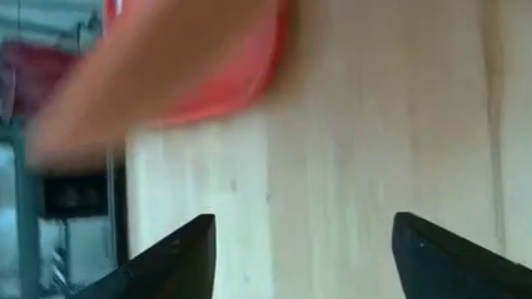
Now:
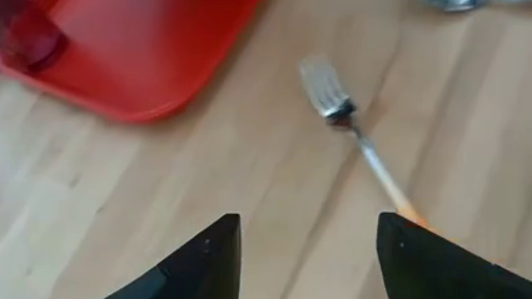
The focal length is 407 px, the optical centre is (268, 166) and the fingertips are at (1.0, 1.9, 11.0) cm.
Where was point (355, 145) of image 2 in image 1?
out of view
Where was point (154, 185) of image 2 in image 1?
[299, 150]
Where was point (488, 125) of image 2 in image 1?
out of view
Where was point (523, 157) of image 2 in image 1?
out of view
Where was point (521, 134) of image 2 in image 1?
out of view
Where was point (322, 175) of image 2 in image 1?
[463, 36]
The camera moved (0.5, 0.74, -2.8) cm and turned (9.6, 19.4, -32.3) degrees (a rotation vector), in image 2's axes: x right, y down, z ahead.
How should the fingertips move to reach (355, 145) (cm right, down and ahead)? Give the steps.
Match in image 1: out of view, so can't triangulate
Estimated depth ≈ 30.3 cm
Right of the camera = (x - centre x) · depth / focal length = (355 - 268) · 30.3 / 407 = 6.5 cm
Down from the camera = (y - centre y) · depth / focal length = (145 - 166) · 30.3 / 407 = -1.6 cm
Offset = (right, down, depth) - fingertips = (6.5, -1.6, 30.3) - (1.0, 1.9, 11.0) = (5.5, -3.5, 19.3) cm
Between the fingers? no
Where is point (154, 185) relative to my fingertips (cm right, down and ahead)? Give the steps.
Match in image 1: (299, 150)
Lens distortion: small, but the point shifts too little to triangulate reliably
Estimated depth ≈ 35.4 cm
Right of the camera = (x - centre x) · depth / focal length = (154 - 268) · 35.4 / 407 = -9.9 cm
Down from the camera = (y - centre y) · depth / focal length = (185 - 166) · 35.4 / 407 = 1.7 cm
Offset = (right, down, depth) - fingertips = (-9.9, 1.7, 35.4) - (1.0, 1.9, 11.0) = (-10.9, -0.2, 24.4) cm
Between the fingers? no
